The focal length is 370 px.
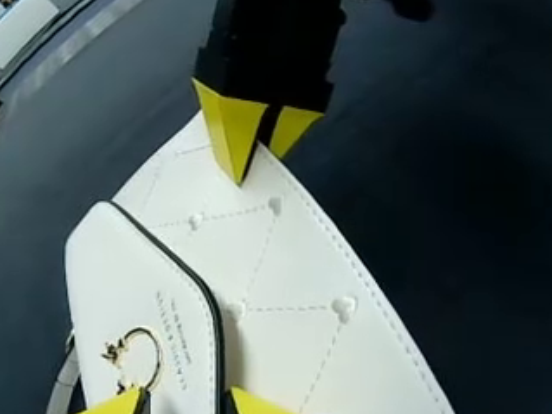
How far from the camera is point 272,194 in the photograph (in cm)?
14.3

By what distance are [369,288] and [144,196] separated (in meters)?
0.126

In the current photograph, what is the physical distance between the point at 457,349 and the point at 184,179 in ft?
0.495

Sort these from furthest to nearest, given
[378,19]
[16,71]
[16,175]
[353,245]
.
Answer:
[16,71], [16,175], [378,19], [353,245]

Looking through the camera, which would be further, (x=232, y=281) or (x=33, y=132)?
(x=33, y=132)

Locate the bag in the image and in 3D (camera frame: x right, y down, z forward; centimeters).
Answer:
[326, 355], at (1.7, 4.5, 10.6)

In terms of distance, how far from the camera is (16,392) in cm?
20.7

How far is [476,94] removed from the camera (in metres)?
0.212

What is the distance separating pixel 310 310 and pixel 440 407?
5.2 cm

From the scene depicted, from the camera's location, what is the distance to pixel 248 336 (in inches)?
4.77

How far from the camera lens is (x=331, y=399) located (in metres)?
0.099

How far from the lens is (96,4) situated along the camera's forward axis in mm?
875

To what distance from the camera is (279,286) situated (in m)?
0.125

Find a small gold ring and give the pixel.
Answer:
(137, 359)

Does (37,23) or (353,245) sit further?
(37,23)

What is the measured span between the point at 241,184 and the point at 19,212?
339mm

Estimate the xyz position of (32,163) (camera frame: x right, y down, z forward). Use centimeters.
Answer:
(-31.3, -6.8, 40.2)

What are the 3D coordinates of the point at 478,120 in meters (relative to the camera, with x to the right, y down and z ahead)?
(0.130, -0.058, 0.202)

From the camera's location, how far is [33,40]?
1.020 metres
